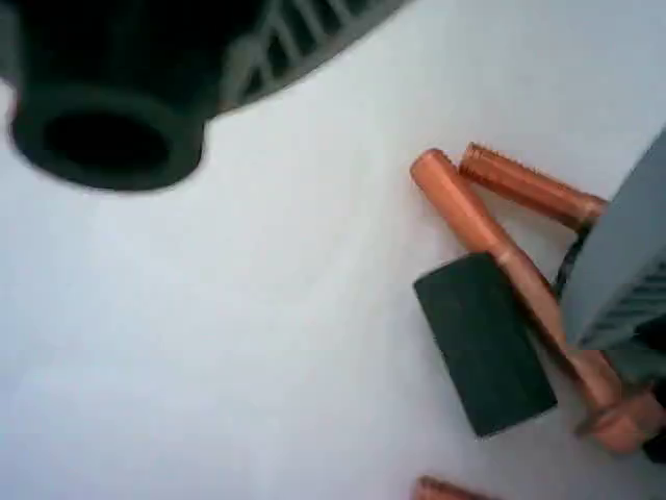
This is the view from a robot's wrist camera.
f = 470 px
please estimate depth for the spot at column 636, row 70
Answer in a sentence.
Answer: The spot at column 636, row 70 is at a depth of 7.9 in.
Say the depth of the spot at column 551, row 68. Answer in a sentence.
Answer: The estimated depth of the spot at column 551, row 68 from the camera is 7.9 in.
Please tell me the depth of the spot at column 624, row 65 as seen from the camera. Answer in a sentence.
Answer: From where the picture was taken, the spot at column 624, row 65 is about 7.9 in away.
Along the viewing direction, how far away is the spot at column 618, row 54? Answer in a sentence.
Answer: The spot at column 618, row 54 has a depth from the camera of 7.9 in.
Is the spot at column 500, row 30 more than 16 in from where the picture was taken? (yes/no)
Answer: No.
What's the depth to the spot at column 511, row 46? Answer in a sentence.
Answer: Looking through the camera, the spot at column 511, row 46 is about 7.9 in away.
